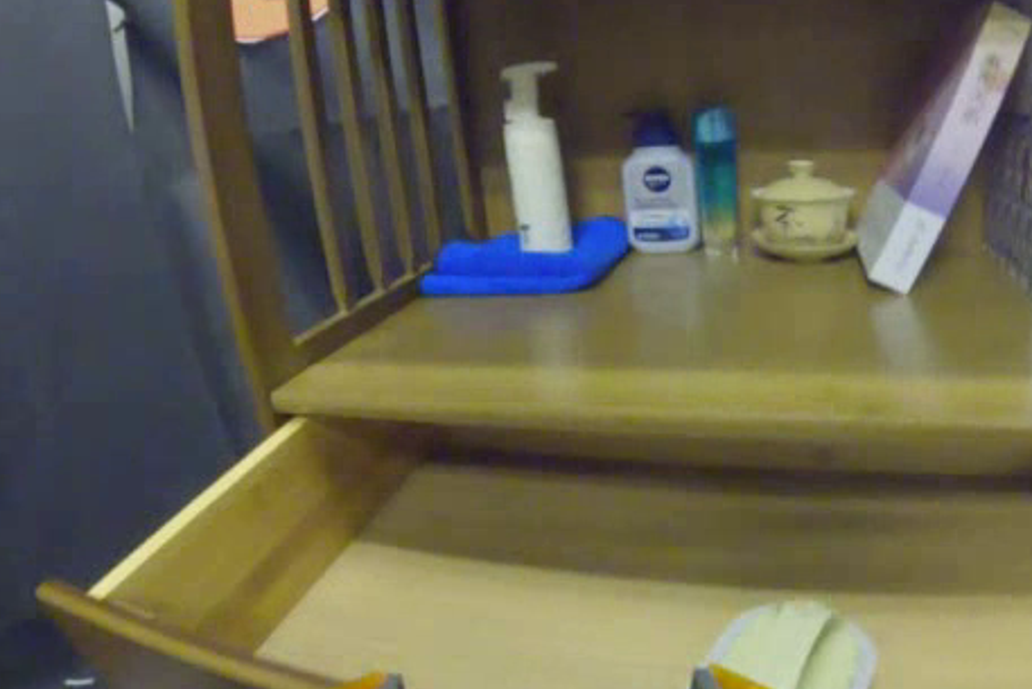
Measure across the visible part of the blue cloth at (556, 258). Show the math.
Actual size ≈ 17.8 cm
Edge pixels: (424, 281), (629, 246)
Apparent size = sqrt((629 - 424)^2 + (281 - 246)^2) = 208 px
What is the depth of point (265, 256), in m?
0.388
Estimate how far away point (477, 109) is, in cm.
63.8
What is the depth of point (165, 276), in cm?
110.6
